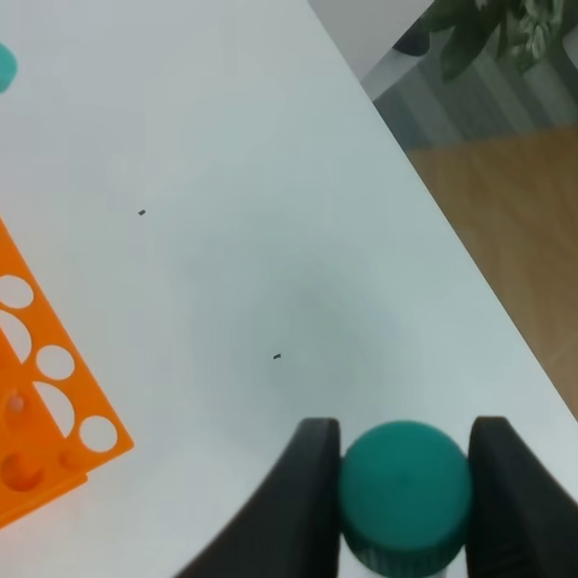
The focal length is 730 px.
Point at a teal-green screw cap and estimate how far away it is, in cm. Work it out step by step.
Pixel: (405, 475)
Endpoints: (340, 499), (471, 499)
Apparent span = 471 - 340 = 131 px
Physical span ≈ 1.9 cm
Distance = focal length × physical span / apparent span = 730 × 1.9 / 131 = 10.6 cm
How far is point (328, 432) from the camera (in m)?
0.11
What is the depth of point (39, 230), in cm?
37.8
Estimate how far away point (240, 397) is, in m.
0.41
